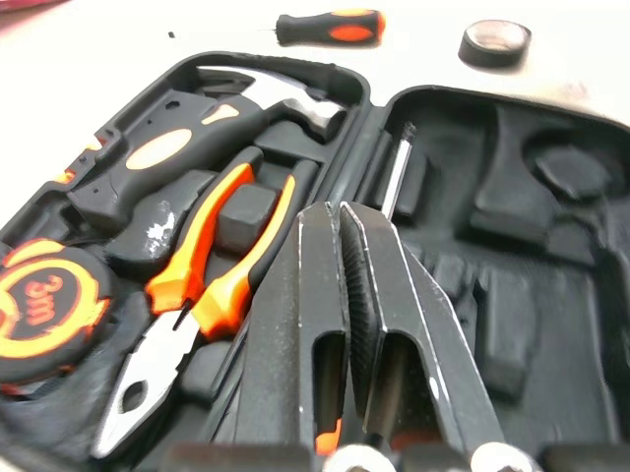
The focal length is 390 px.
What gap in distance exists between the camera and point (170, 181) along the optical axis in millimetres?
207

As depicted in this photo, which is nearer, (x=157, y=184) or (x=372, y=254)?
(x=372, y=254)

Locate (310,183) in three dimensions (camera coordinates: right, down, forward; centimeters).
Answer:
(-0.3, -2.7, 20.0)

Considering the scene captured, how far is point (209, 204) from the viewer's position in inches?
7.68

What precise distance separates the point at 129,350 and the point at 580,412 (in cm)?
17.9

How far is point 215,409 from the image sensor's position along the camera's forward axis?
0.142 meters

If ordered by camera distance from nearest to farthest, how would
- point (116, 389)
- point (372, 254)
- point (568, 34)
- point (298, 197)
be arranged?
point (372, 254) → point (116, 389) → point (298, 197) → point (568, 34)

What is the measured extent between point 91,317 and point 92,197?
0.222 feet

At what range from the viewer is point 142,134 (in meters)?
0.233

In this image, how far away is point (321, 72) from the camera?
0.835 ft

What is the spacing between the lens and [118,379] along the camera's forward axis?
0.153 metres

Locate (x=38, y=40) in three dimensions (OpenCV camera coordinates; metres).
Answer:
(-0.259, -0.183, 0.360)

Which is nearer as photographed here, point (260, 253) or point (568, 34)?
point (260, 253)

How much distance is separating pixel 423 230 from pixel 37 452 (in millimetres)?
184

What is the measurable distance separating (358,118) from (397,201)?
5.6 centimetres

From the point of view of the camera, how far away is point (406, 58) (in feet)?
1.060

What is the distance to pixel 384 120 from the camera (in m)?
0.219

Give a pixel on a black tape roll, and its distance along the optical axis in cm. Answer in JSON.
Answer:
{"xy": [494, 41], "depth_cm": 30.1}
